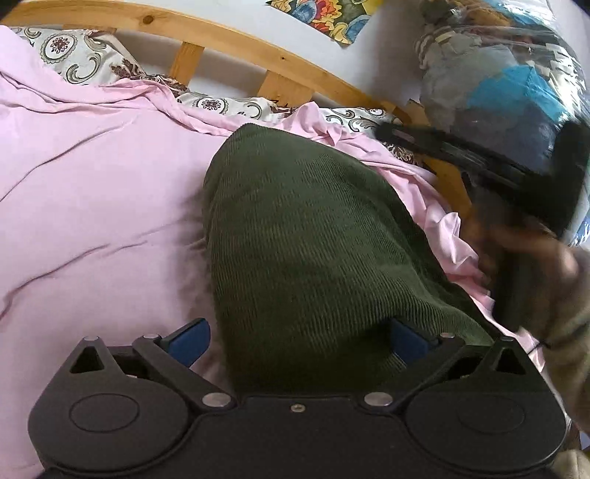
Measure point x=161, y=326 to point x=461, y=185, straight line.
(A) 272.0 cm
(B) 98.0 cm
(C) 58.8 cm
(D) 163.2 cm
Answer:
C
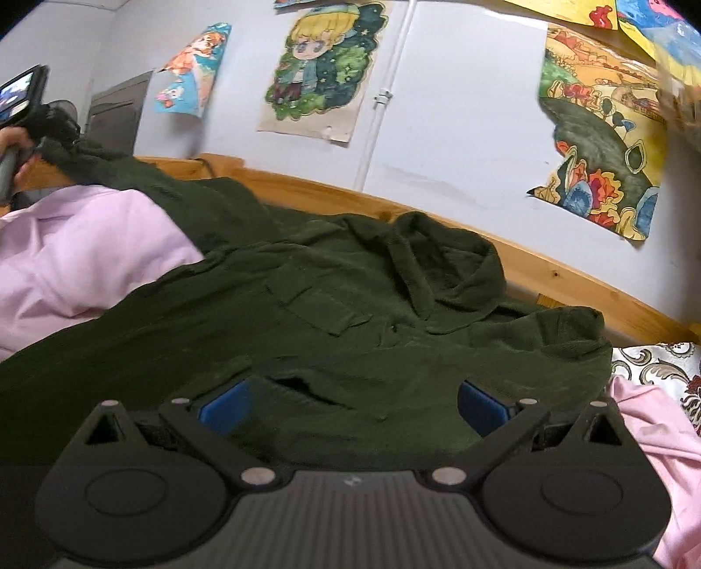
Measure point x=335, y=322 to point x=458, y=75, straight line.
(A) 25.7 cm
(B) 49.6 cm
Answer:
B
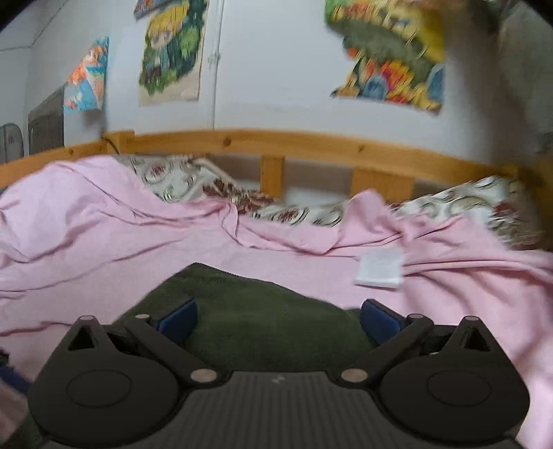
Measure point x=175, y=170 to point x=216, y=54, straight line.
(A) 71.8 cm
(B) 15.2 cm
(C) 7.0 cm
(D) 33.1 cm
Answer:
D
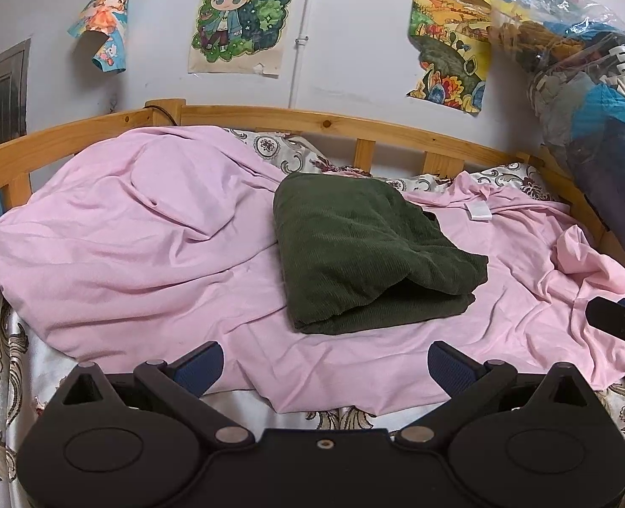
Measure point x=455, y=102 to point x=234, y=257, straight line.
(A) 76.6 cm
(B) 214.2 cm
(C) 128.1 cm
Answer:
A
